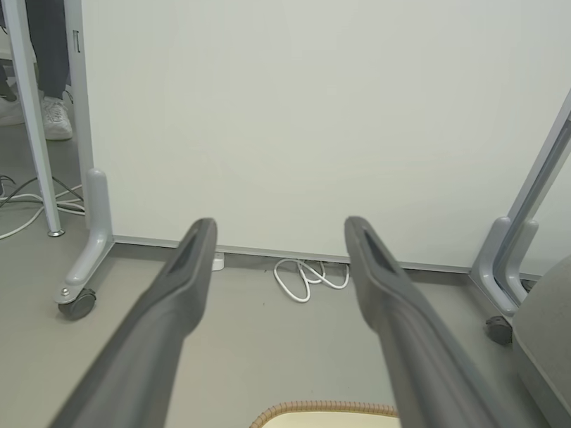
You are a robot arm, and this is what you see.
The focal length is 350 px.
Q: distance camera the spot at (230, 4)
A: That's 59.3 centimetres.
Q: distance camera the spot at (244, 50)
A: That's 63.2 centimetres.
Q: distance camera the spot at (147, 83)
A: That's 65.9 centimetres.
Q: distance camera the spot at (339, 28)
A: That's 61.6 centimetres.
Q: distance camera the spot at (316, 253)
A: That's 87.9 centimetres.
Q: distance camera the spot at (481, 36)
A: That's 62.6 centimetres.
